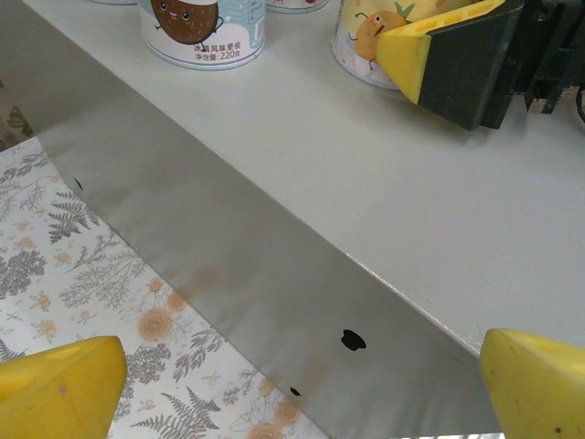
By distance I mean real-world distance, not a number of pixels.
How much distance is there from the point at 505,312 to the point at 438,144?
95 mm

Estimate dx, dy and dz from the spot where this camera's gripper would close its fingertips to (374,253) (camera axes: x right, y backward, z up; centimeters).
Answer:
(3.2, -6.0, 2.0)

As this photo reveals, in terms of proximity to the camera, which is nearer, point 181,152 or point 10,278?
point 181,152

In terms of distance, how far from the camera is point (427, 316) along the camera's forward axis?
142mm

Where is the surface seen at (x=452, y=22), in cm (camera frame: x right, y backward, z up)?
(7.4, -16.5, 9.2)

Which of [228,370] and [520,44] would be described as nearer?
[520,44]

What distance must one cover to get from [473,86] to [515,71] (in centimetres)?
1.8

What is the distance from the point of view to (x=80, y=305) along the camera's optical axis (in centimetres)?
45.6

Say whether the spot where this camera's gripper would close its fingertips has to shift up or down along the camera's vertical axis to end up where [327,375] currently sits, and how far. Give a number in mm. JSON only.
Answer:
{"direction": "down", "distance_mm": 84}

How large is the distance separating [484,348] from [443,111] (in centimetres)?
13.5

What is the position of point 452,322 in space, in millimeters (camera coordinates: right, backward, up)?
(62, -141, -41)

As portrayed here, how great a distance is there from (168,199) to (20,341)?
12.86 inches

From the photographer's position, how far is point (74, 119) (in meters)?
0.296

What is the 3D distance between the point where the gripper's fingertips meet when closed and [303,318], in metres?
0.141

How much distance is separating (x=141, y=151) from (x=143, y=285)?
0.298m

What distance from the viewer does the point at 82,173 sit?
411 millimetres

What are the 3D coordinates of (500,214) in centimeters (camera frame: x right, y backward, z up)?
(10.2, -17.7, 0.3)

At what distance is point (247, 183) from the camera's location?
0.555ft

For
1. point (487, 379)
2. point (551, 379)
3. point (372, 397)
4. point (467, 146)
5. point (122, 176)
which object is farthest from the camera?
point (122, 176)

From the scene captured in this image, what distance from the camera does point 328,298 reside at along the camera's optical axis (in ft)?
0.617

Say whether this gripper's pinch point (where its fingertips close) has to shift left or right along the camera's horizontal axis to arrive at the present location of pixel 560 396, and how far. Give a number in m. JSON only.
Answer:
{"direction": "right", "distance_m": 0.049}

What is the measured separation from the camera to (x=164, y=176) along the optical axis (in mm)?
237

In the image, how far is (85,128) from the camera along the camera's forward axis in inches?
11.45

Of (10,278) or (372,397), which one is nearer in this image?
(372,397)

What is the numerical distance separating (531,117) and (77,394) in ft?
0.883

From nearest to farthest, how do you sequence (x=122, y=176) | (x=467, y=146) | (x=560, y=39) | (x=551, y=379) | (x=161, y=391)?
(x=551, y=379)
(x=560, y=39)
(x=467, y=146)
(x=122, y=176)
(x=161, y=391)

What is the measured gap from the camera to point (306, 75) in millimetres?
215
